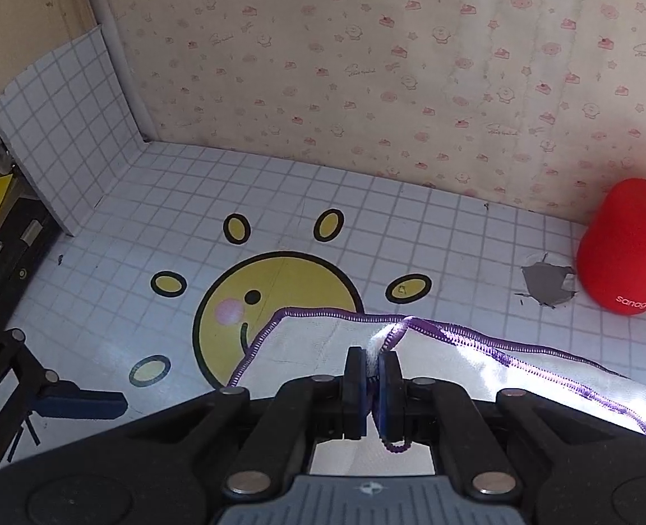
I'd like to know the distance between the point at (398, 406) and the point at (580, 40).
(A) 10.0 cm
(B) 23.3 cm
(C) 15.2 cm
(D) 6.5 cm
(B) 23.3 cm
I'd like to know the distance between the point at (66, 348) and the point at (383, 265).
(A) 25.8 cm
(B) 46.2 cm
(A) 25.8 cm
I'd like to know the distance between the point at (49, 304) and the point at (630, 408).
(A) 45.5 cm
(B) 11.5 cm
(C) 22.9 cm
(A) 45.5 cm
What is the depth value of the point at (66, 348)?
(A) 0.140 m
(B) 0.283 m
(B) 0.283 m
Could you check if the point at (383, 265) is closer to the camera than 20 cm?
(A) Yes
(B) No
(B) No
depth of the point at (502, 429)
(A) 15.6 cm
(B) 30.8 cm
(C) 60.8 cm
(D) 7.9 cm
(D) 7.9 cm
